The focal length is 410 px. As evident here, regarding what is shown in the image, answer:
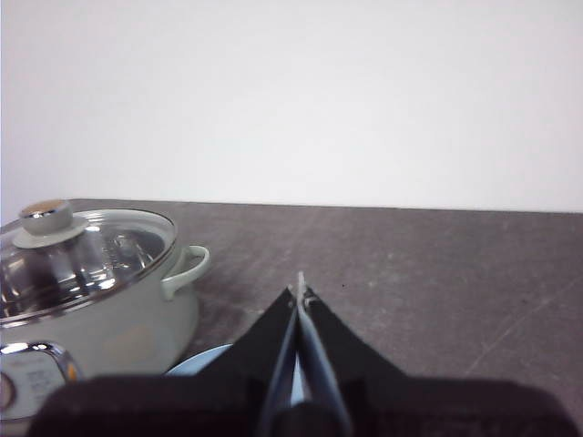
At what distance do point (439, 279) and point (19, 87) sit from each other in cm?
96.9

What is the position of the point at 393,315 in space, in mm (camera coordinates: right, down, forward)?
(115, 119, 497)

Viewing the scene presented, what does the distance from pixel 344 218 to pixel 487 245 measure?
0.249 metres

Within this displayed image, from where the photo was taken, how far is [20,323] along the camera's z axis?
31.5 centimetres

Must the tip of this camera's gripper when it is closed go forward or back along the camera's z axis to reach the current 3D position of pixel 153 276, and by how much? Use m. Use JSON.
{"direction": "forward", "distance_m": 0.250}

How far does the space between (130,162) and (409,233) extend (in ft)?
2.094

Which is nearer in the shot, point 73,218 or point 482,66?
point 73,218

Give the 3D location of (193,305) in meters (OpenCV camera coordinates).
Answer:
(-0.116, 0.098, 0.454)

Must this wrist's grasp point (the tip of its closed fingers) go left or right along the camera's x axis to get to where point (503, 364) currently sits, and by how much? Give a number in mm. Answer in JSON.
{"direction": "right", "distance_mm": 203}

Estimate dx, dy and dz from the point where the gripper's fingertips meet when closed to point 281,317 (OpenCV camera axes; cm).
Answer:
(-0.4, 0.0, -2.9)

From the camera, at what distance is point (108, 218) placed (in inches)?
19.39

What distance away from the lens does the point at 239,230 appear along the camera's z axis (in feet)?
2.509

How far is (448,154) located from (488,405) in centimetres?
72.8

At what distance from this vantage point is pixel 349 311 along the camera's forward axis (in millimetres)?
511

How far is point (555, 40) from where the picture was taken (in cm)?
60.9

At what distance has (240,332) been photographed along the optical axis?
496 mm

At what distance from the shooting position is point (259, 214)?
2.711 feet

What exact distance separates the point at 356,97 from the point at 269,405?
2.322 ft

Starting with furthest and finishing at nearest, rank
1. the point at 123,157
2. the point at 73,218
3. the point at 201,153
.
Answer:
the point at 123,157, the point at 201,153, the point at 73,218

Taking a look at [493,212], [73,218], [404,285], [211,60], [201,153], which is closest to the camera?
[73,218]

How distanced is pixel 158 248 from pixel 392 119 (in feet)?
1.554

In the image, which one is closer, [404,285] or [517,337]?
[517,337]

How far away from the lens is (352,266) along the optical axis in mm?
610

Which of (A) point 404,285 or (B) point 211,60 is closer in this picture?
(A) point 404,285

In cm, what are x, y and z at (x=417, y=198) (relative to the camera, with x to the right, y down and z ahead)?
(22.6, -3.5, 78.0)

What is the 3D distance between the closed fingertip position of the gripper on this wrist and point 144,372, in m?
0.313

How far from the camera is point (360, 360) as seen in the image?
0.085m
